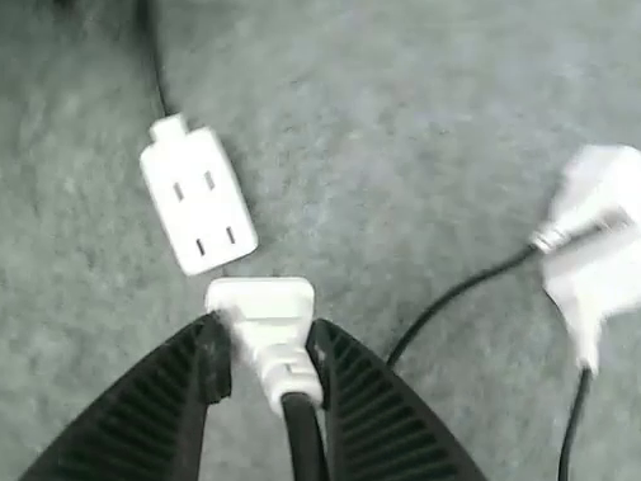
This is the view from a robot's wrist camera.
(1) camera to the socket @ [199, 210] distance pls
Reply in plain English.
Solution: Roughly 21.4 cm from the viewpoint.
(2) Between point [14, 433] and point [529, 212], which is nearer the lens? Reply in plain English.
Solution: That would be point [14, 433].
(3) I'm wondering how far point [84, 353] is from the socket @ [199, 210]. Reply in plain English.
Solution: It comes to 7.4 cm.
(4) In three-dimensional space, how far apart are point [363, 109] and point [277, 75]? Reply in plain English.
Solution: Estimated: 3.9 cm.
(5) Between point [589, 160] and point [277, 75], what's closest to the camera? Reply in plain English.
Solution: Going with point [277, 75].
